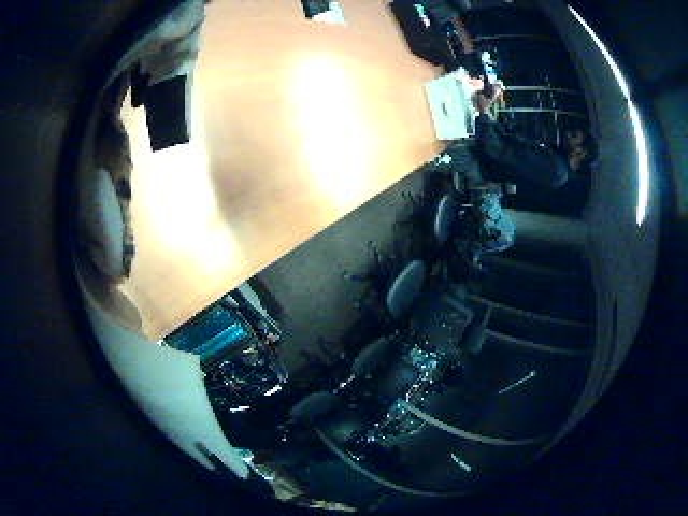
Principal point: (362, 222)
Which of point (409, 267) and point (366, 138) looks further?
point (409, 267)

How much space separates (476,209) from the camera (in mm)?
1508

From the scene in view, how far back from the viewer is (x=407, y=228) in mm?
2058

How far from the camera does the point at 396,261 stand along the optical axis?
2.00 m

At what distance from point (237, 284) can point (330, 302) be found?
50.07 inches

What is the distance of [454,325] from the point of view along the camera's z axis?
1122 mm

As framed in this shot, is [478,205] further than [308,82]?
Yes

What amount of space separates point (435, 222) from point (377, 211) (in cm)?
58.0

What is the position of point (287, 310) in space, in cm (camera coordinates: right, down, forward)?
(-61.2, 72.2, 109.2)

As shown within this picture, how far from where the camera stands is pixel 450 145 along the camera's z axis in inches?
37.12

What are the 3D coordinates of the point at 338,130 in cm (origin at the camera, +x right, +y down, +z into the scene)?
(-6.6, -23.6, 38.5)

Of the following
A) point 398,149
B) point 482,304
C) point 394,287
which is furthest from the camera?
point 482,304

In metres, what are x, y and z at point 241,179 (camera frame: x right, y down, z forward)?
(-0.236, -0.078, 0.257)

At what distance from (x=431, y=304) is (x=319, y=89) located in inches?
68.24

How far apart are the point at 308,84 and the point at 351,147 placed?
0.20m

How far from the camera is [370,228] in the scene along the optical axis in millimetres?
1592

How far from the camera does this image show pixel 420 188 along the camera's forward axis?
213.2 centimetres

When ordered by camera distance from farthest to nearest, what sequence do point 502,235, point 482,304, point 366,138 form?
point 482,304 → point 502,235 → point 366,138

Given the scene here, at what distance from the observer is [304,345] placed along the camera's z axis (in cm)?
123.1

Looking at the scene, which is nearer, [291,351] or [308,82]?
[308,82]

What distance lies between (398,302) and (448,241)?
1.13m

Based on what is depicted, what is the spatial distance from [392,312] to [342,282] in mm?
540

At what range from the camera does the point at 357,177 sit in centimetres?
45.5
